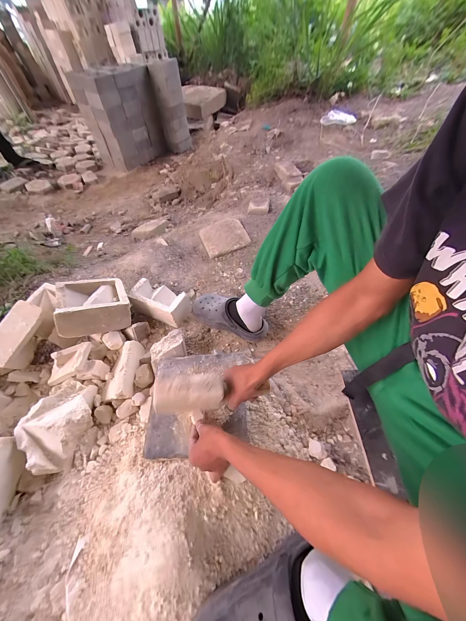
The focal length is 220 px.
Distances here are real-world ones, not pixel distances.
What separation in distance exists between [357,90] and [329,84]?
0.751ft

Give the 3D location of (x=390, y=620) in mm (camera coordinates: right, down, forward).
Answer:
(150, 297, 216)

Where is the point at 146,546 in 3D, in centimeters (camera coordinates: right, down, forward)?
(-15.2, 41.0, 37.7)

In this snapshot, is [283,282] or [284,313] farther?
[284,313]

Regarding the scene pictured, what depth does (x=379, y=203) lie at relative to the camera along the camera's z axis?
0.36 metres

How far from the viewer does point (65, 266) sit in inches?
39.40

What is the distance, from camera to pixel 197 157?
1591 millimetres

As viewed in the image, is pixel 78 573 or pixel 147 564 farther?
pixel 78 573

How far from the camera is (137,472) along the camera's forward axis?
0.48m

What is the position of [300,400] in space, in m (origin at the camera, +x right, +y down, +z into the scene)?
(0.184, 0.248, 0.603)

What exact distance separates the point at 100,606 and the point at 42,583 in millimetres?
154

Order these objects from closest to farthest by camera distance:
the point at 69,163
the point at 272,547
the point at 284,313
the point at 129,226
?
the point at 272,547 < the point at 284,313 < the point at 129,226 < the point at 69,163

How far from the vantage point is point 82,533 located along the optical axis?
46.0 centimetres

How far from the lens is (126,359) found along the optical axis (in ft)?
2.05

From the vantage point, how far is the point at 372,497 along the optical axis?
0.23 metres

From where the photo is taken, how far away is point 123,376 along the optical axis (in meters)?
0.60

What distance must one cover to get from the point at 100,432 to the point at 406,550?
2.172ft

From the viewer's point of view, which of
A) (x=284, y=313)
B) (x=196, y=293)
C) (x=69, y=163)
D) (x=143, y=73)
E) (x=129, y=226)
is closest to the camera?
(x=284, y=313)

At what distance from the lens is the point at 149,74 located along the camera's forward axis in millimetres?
1869

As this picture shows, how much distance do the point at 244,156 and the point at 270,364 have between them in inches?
61.78

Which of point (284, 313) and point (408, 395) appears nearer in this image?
point (408, 395)

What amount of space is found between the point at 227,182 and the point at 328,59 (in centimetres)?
154.6

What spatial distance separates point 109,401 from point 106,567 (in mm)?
327
